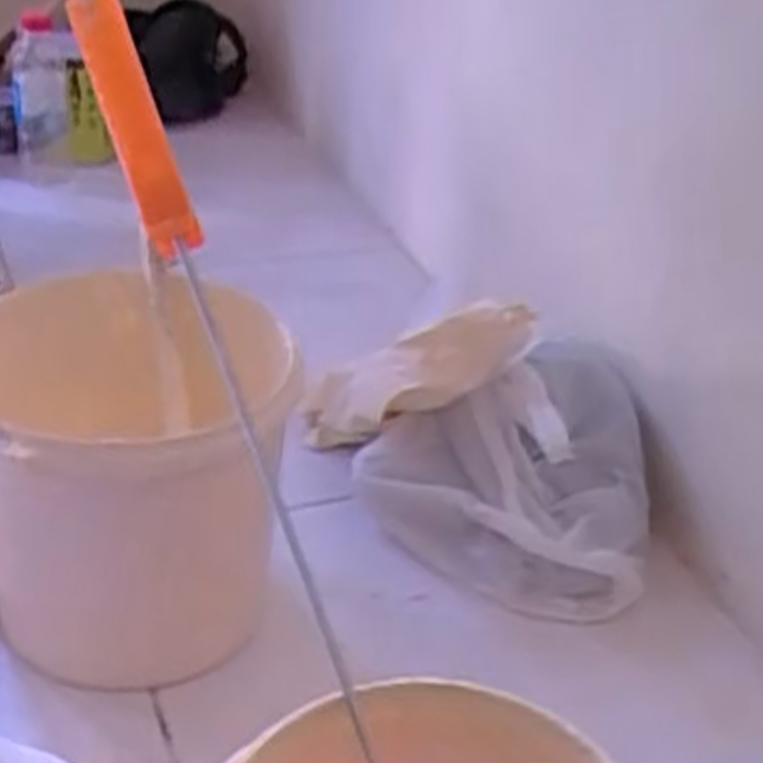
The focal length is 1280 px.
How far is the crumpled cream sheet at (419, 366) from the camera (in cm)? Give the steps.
Edge pixels: (305, 425), (535, 320)
Physical span ≈ 18.6 cm
Apparent span = √((535 − 305)² + (425 − 320)²) = 253 px
Depth = focal length × physical span / apparent span = 1280 × 18.6 / 253 = 94.1 cm
